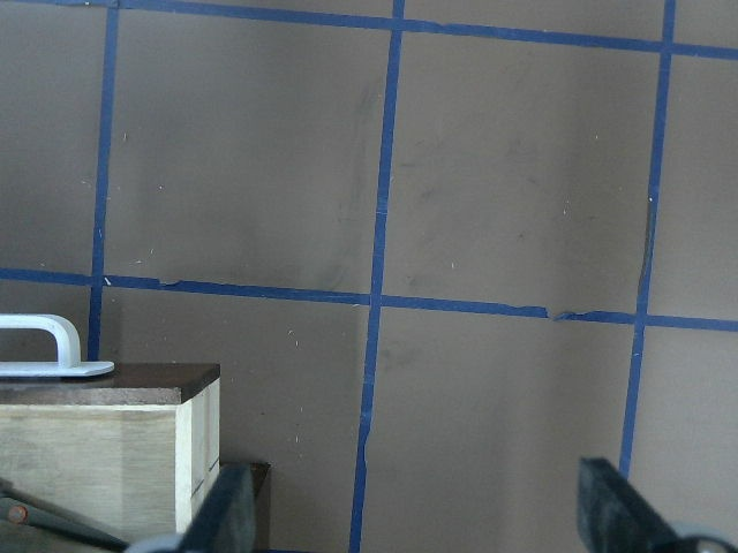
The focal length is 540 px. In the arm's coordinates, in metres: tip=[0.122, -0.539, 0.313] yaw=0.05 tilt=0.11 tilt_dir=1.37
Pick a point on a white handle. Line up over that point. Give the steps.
White handle: pixel (58, 325)
Spot straight below the gripper: (378, 344)
Offset right in the image ≈ -0.214 m
Offset up in the image ≈ 0.033 m
Image right, in the arm's axes = (cos(yaw), sin(yaw)) = (cos(0.05), sin(0.05)) = (0.999, 0.050)
Image up, in the arm's axes = (-sin(yaw), cos(yaw)) = (-0.050, 0.999)
Move = offset right × image right + offset up × image up = -0.214 × (0.999, 0.050) + 0.033 × (-0.050, 0.999) = (-0.215, 0.022) m
Target = tip + move = (0.122, -0.539) + (-0.215, 0.022) = (-0.093, -0.517) m
Length of the move = √((-0.215)² + 0.022²) = 0.216 m
Lined up to begin with (within 0.02 m)? 0.216 ≥ 0.02, so no
